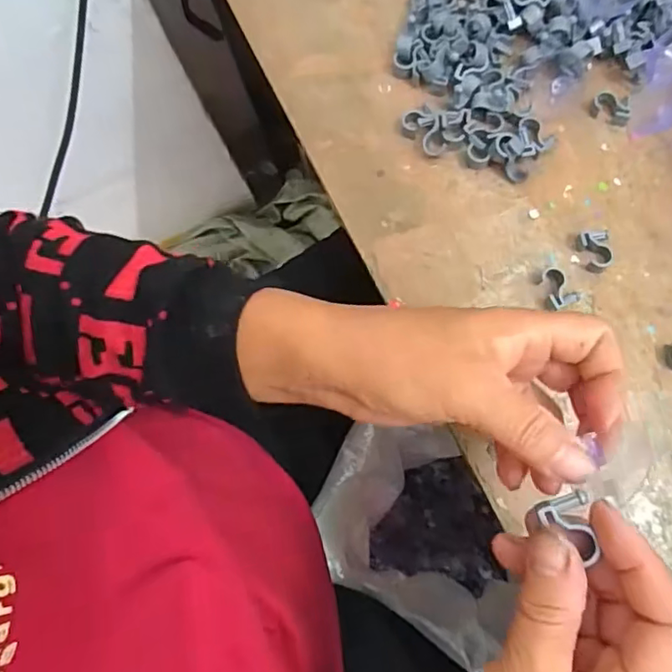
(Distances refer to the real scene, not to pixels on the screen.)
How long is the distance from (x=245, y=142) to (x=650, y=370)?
965mm

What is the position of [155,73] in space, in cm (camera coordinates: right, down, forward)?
(-22.4, -32.9, 72.5)

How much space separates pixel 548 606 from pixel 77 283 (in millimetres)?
246

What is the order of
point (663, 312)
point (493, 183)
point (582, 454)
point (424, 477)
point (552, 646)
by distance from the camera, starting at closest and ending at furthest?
1. point (552, 646)
2. point (582, 454)
3. point (663, 312)
4. point (493, 183)
5. point (424, 477)

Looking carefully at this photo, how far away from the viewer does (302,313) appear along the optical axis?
0.241 meters

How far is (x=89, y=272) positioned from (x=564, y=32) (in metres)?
0.325

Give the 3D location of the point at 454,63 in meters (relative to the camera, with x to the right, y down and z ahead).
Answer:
(0.077, -0.176, 0.357)

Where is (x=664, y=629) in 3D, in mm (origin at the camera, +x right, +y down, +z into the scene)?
(106, 95, 169)

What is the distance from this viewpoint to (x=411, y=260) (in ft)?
1.105

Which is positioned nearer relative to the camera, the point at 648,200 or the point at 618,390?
the point at 618,390

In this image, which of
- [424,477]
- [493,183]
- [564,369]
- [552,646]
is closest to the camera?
[552,646]

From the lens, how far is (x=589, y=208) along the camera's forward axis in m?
0.336

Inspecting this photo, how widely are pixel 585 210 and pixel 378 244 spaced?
13.1 centimetres

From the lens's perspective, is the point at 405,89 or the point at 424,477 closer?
the point at 405,89

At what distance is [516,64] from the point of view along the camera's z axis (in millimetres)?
358

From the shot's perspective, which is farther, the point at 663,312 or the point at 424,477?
the point at 424,477

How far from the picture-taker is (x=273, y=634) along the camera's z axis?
0.958 ft

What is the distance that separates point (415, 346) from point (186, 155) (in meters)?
0.751

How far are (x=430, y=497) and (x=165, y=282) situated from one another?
0.618m

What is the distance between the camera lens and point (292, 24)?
1.302 feet

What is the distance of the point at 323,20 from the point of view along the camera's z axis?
39.3 centimetres

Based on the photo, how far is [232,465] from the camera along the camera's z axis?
371mm

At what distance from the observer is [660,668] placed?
165 mm
